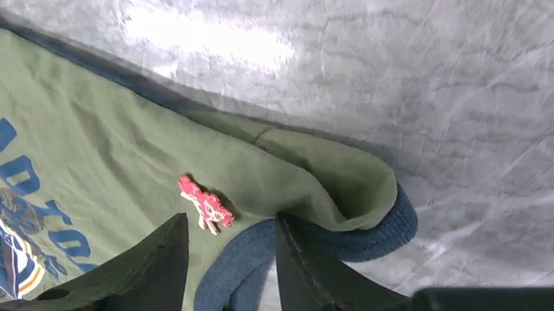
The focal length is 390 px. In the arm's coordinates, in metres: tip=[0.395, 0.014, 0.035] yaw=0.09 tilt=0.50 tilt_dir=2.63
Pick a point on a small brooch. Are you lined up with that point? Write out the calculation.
Small brooch: pixel (207, 203)
Where the gripper would land: (245, 203)
Offset right in the image ≈ -0.016 m
Offset up in the image ≈ -0.005 m
Image right, in the arm's axes = (cos(yaw), sin(yaw)) = (cos(0.09), sin(0.09)) = (0.996, 0.090)
Image up, in the arm's axes = (-sin(yaw), cos(yaw)) = (-0.090, 0.996)
Move = offset right * image right + offset up * image up = -0.016 * (0.996, 0.090) + (-0.005) * (-0.090, 0.996) = (-0.015, -0.006) m
New position = tip + move = (0.395, 0.014) + (-0.015, -0.006) = (0.380, 0.008) m
Length of the move = sqrt((-0.015)^2 + (-0.006)^2) = 0.016 m
Lined up (within 0.02 m)? 0.016 < 0.02, so yes
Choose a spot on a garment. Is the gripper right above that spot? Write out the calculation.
Garment: pixel (53, 166)
Where the gripper would land: (245, 203)
Offset right in the image ≈ -0.100 m
Offset up in the image ≈ -0.005 m, ignoring height (the point only appears above the landing spot because of the viewpoint)
Image right, in the arm's axes = (cos(yaw), sin(yaw)) = (cos(0.09), sin(0.09)) = (0.996, 0.090)
Image up, in the arm's axes = (-sin(yaw), cos(yaw)) = (-0.090, 0.996)
Move = offset right * image right + offset up * image up = -0.100 * (0.996, 0.090) + (-0.005) * (-0.090, 0.996) = (-0.099, -0.014) m
New position = tip + move = (0.395, 0.014) + (-0.099, -0.014) = (0.296, 0.000) m
Length of the move = sqrt((-0.099)^2 + (-0.014)^2) = 0.100 m
Lined up (within 0.02 m)? 0.100 >= 0.02, so no
